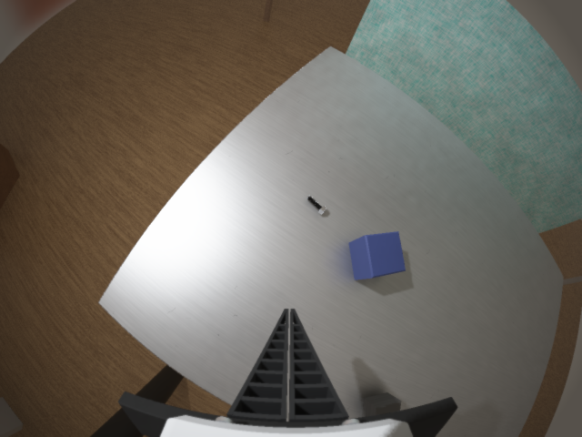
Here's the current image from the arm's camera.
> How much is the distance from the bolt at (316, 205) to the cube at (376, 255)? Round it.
8 cm.
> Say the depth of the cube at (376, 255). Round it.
22 cm.
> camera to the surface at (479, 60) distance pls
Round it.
34 cm.
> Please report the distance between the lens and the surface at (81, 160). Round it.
99 cm.
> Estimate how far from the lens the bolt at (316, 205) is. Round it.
26 cm.
